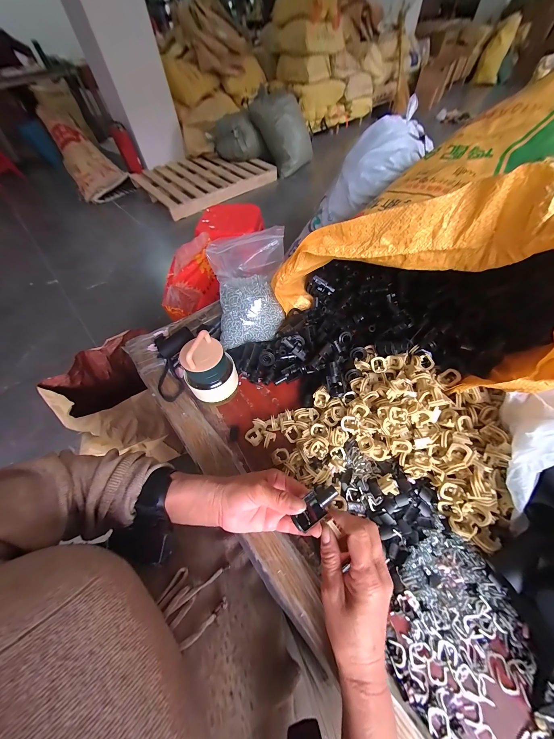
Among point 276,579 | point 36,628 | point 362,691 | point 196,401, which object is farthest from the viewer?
point 196,401

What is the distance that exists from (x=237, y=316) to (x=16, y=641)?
1.269ft

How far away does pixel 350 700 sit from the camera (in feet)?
0.608

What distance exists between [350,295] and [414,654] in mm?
517

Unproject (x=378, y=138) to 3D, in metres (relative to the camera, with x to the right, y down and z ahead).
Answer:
(0.336, -0.761, 0.780)

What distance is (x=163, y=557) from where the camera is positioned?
244 mm

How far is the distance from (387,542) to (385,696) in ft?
0.421

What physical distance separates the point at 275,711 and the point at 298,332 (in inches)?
17.75

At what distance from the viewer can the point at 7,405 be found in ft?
4.247

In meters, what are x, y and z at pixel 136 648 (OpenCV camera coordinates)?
(-0.098, 0.195, 0.165)

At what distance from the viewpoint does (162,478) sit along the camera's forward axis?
0.281 meters

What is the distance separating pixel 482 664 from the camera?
243mm

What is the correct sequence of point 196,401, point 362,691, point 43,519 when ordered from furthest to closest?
1. point 196,401
2. point 43,519
3. point 362,691

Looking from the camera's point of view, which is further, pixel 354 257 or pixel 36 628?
pixel 354 257

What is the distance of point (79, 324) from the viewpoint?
1.568 metres

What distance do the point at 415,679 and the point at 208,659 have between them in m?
0.208

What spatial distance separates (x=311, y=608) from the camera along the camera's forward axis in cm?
26.0

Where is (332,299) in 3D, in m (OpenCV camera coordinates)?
(0.120, -0.150, 0.510)

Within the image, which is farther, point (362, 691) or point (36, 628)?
point (362, 691)

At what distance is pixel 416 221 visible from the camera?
0.828 feet

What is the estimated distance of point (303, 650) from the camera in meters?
0.343

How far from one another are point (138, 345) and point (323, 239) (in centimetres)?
38.0
